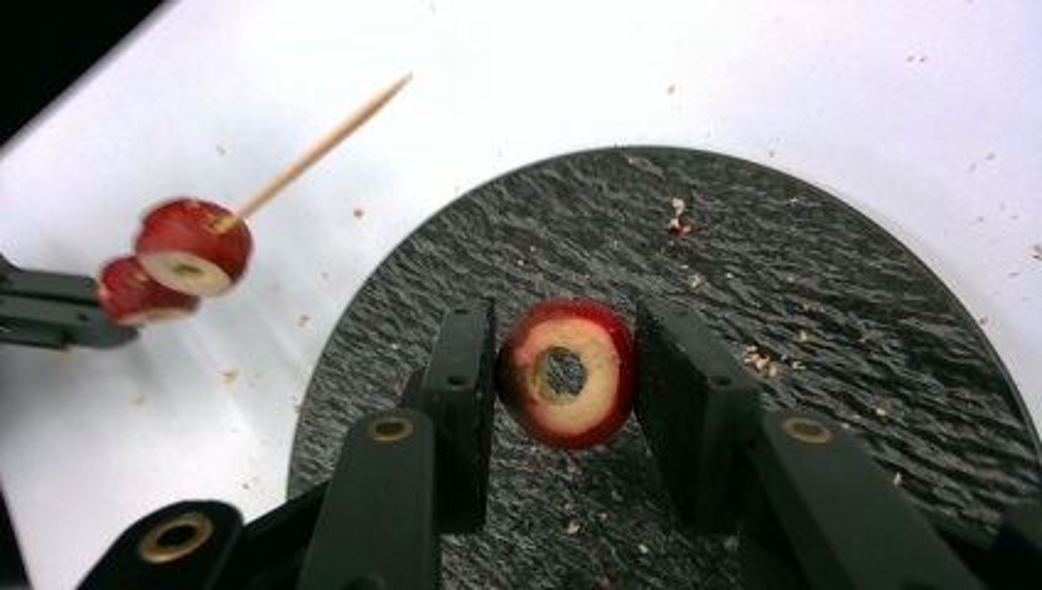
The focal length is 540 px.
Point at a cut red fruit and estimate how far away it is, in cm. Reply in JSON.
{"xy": [566, 325], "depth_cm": 9.7}
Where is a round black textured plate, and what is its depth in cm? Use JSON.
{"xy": [804, 286], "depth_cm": 15.9}
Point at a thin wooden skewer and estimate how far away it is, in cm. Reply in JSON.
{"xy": [229, 222], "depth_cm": 16.1}
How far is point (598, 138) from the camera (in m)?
0.219
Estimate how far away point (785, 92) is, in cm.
20.1
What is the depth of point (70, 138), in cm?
33.7
